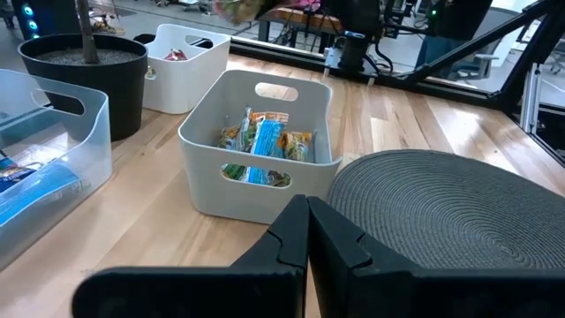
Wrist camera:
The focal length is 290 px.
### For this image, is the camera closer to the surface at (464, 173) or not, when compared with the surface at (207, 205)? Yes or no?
no

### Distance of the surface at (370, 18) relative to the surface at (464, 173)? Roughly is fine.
391 mm

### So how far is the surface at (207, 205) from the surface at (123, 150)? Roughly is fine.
150 mm

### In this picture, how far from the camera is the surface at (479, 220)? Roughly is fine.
326 mm

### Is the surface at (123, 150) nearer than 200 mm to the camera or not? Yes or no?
no

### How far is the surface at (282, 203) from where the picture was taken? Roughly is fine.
265 mm

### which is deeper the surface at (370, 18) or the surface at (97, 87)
the surface at (370, 18)

